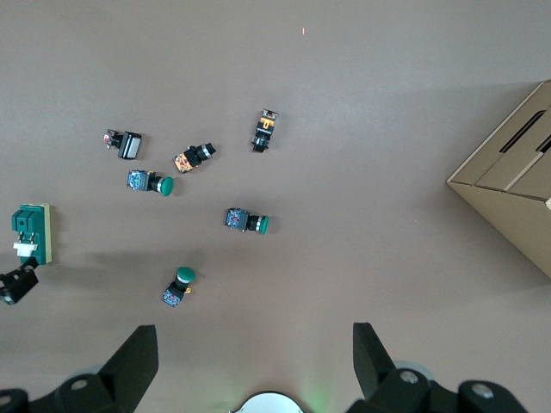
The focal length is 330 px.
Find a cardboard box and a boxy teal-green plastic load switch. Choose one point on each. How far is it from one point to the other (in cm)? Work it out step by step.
Cardboard box: pixel (504, 180), depth ≈ 48.7 cm
Boxy teal-green plastic load switch: pixel (31, 219), depth ≈ 63.2 cm
Difference in the image plane ≈ 80.8 cm
Depth difference = 63.2 − 48.7 = 14.5 cm
Distance = √(difference in the image plane² + depth difference²) = √(80.8² + 14.5²) = 82.1 cm
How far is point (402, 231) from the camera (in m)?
0.658
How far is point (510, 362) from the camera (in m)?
0.700
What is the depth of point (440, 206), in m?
0.647
